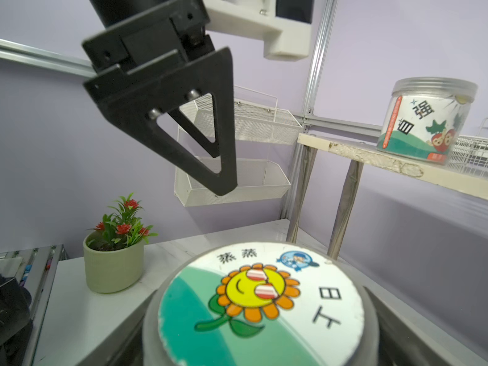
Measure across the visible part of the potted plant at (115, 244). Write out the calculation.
True span: about 12.0 cm
Opposite edges: (94, 228), (142, 265)
Span in pixels = sqrt((142 - 94)^2 + (265 - 228)^2) = 61 px
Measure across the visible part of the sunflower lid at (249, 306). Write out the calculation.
True span: about 6.7 cm
Opposite edges: (159, 306), (362, 306)
Span in pixels = 362 - 159 = 203 px
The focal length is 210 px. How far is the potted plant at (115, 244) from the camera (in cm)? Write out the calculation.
Distance = focal length * true span / span in pixels = 210 * 12.0 / 61 = 41.3 cm
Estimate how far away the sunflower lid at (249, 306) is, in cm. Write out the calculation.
Distance = focal length * true span / span in pixels = 210 * 6.7 / 203 = 6.9 cm
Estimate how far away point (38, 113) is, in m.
0.431
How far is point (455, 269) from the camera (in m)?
0.485
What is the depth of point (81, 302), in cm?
38.2
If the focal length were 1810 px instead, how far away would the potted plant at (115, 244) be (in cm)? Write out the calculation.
Distance = focal length * true span / span in pixels = 1810 * 12.0 / 61 = 356.1 cm
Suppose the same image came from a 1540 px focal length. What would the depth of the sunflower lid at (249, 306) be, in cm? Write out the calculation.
Distance = focal length * true span / span in pixels = 1540 * 6.7 / 203 = 50.8 cm
